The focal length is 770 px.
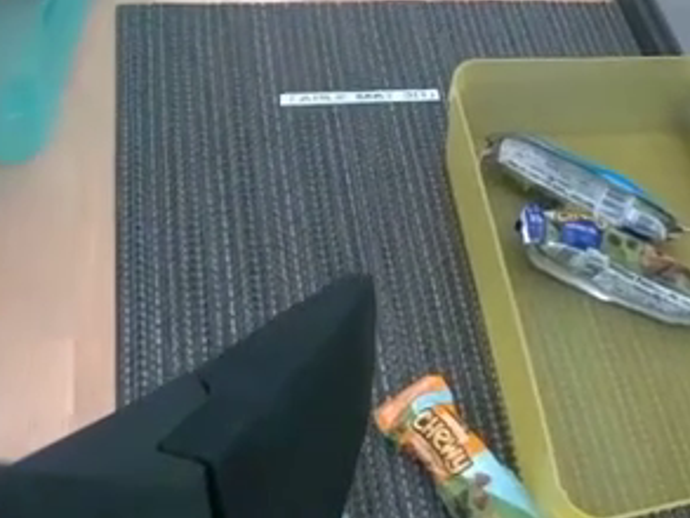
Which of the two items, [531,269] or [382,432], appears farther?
[531,269]

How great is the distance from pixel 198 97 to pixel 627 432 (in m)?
0.32

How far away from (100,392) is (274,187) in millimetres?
140

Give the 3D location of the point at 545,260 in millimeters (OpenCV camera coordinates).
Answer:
(114, 1, 422)

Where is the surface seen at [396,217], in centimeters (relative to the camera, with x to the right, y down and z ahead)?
(3.2, -2.4, 44.7)

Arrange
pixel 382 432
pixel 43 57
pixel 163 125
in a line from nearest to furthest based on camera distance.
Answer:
pixel 382 432, pixel 43 57, pixel 163 125

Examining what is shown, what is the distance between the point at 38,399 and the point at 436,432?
0.18 m

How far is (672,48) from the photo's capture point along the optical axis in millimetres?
510

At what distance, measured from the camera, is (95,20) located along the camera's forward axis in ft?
1.66

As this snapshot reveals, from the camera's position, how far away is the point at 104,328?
0.41 metres

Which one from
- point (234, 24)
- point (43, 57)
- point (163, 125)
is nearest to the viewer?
point (43, 57)

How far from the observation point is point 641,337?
417 mm

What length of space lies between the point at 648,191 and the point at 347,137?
7.68 inches

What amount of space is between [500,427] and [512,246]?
10.8cm

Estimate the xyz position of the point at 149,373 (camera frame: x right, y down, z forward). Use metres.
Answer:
(-0.091, 0.054, 0.397)

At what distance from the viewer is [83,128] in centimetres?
46.4

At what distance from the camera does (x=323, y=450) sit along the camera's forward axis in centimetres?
8.6

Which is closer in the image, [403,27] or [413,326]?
[413,326]

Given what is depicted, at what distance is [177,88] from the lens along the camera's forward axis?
18.96 inches

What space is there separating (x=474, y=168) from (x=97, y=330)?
8.05 inches

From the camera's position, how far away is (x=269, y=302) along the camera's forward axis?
1.370ft

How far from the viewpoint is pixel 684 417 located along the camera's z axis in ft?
1.30

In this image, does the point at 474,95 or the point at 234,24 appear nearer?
the point at 474,95
